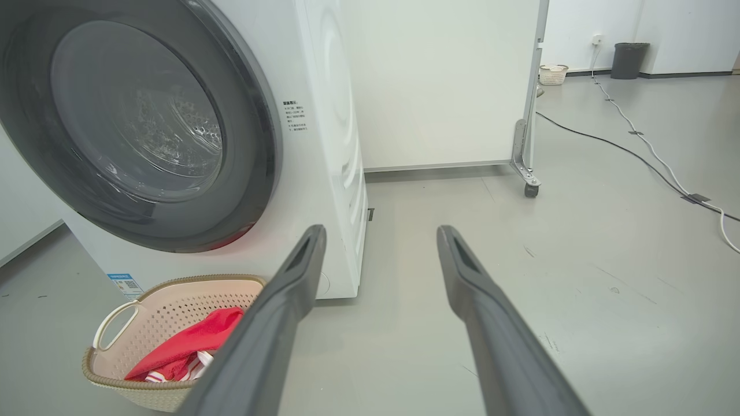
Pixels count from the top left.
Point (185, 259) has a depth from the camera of 56.9 cm.
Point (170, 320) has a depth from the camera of 57.8 cm.
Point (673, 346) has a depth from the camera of 45.3 cm.
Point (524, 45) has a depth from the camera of 80.5 cm.
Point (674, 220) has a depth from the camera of 72.0 cm.
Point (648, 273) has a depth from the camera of 58.9 cm.
